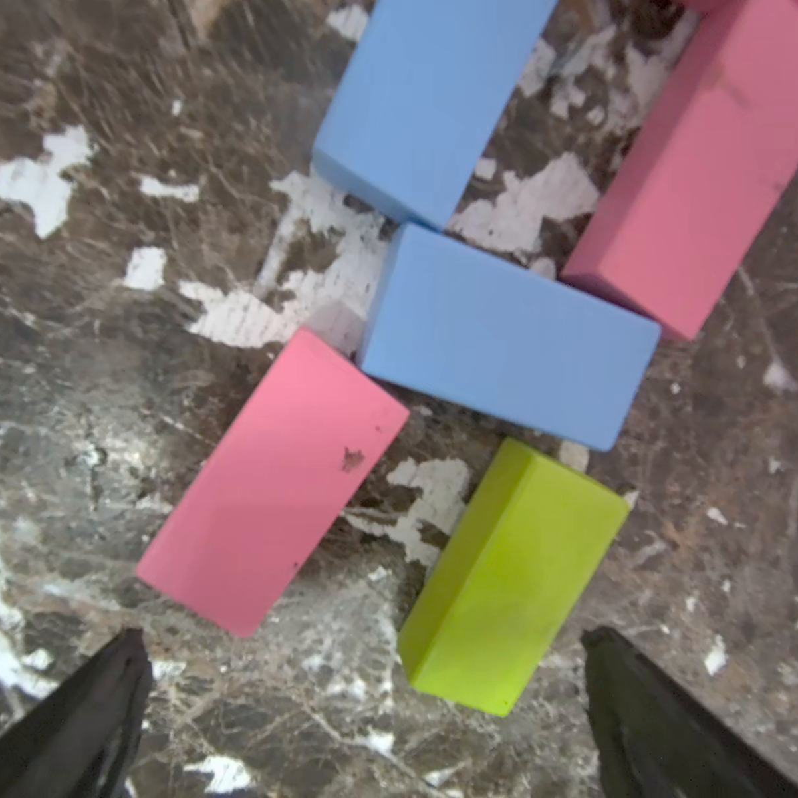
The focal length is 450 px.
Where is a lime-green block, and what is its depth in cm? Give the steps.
Pixel: (523, 555)
Endpoints: (444, 698), (569, 470)
Size in the image = sqrt((569 - 444)**2 + (698 - 470)**2) = 260 px
Real size ~ 6.0 cm
Distance from the camera = focal length * real size / size in the image = 450 * 6.0 / 260 = 10.4 cm
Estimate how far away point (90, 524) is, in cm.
10.5
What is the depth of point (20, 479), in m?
0.101
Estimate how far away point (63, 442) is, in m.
0.101
